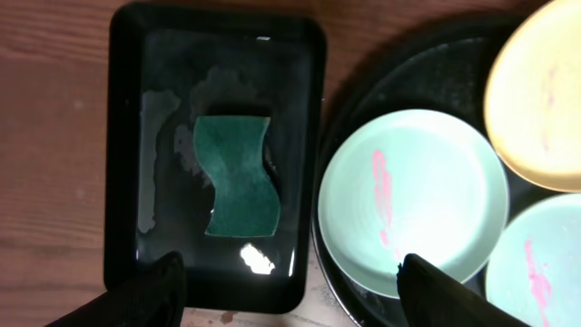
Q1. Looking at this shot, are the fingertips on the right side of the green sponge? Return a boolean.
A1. true

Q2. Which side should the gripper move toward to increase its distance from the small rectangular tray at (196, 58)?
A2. right

